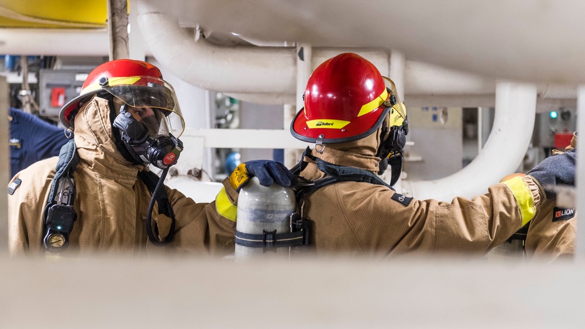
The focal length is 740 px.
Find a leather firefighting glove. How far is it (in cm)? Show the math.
Position in the image: (262, 174)
Edges: (230, 174), (296, 177)
Apparent span = √((296 - 230)² + (177 - 174)²) = 66 px
True span ≈ 18.7 cm
Depth = focal length · true span / apparent span = 740 · 18.7 / 66 = 209.7 cm
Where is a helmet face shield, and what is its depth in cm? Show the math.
Position in the image: (150, 103)
Edges: (110, 78), (184, 128)
Apparent span = √((184 - 110)² + (128 - 78)²) = 89 px
True span ≈ 28.7 cm
Depth = focal length · true span / apparent span = 740 · 28.7 / 89 = 238.6 cm
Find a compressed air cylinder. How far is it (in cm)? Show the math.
Position in the image: (263, 216)
Edges: (256, 258), (269, 186)
Apparent span = √((269 - 256)² + (258 - 186)²) = 73 px
True span ≈ 20.5 cm
Depth = focal length · true span / apparent span = 740 · 20.5 / 73 = 207.8 cm
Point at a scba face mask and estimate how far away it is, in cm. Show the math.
Position in the image: (147, 119)
Edges: (128, 78), (168, 167)
Apparent span = √((168 - 128)² + (167 - 78)²) = 98 px
True span ≈ 30.8 cm
Depth = focal length · true span / apparent span = 740 · 30.8 / 98 = 232.6 cm
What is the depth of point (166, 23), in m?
2.882
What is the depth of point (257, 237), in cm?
206.6
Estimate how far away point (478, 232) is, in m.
2.033
